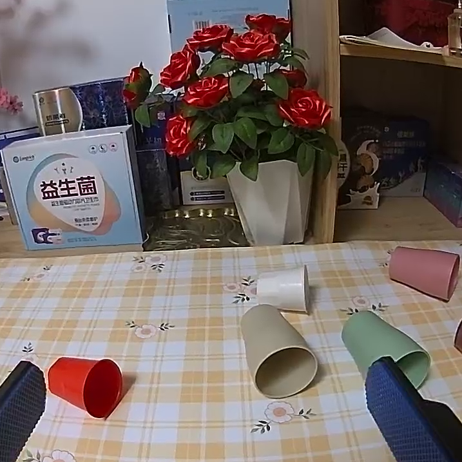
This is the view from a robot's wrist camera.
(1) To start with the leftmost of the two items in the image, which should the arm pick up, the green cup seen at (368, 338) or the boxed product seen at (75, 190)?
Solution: The boxed product.
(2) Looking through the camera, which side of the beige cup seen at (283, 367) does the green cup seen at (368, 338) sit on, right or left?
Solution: Right.
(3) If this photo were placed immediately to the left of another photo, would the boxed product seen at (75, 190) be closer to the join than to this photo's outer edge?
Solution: No.
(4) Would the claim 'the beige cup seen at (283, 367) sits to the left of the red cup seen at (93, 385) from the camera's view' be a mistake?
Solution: Yes.
